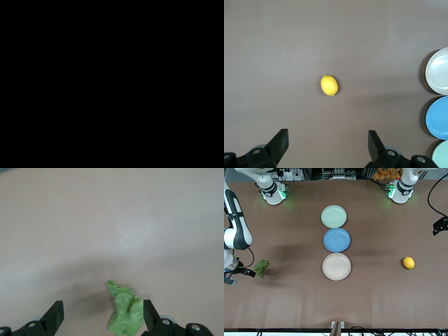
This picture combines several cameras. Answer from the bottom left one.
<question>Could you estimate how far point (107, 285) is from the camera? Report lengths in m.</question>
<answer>0.261 m</answer>
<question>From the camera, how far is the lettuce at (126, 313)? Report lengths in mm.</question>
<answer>244 mm</answer>
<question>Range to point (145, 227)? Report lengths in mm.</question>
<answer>273 mm</answer>
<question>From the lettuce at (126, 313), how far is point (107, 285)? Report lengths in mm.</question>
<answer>60 mm</answer>
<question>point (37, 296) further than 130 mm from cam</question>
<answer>yes</answer>
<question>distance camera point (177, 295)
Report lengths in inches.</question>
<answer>10.6 in</answer>
